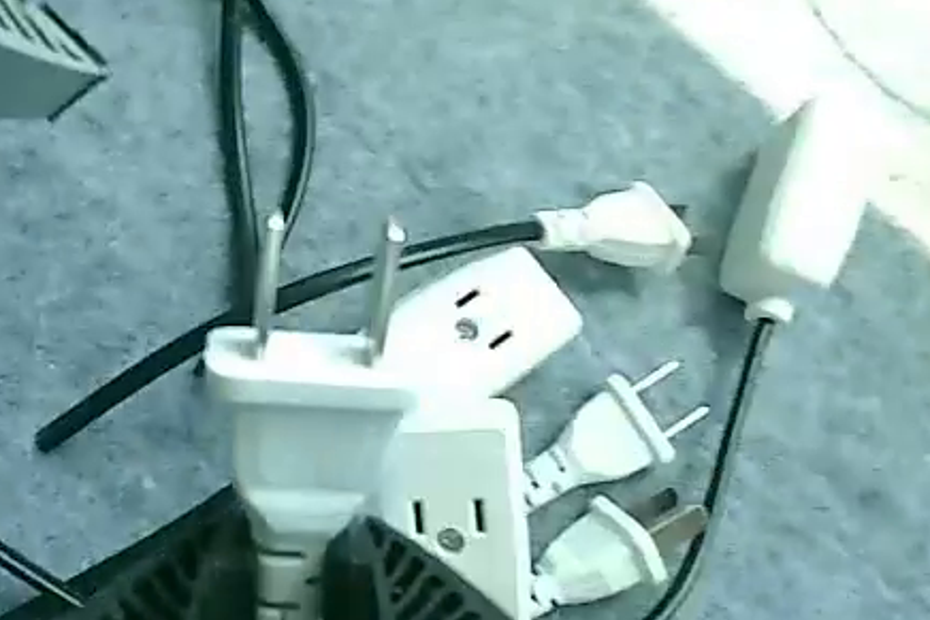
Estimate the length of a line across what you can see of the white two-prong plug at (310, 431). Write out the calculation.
Actual size ≈ 2.0 cm
Opposite edges: (234, 437), (398, 426)
Apparent size = √((398 − 234)² + (437 − 426)²) = 164 px
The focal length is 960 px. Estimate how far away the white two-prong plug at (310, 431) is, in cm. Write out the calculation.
Depth = focal length × actual size / apparent size = 960 × 2.0 / 164 = 11.7 cm
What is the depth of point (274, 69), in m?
0.25
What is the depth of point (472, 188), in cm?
25.2
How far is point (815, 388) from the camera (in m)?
0.25
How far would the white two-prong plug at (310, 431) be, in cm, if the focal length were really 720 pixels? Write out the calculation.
Depth = focal length × actual size / apparent size = 720 × 2.0 / 164 = 8.8 cm
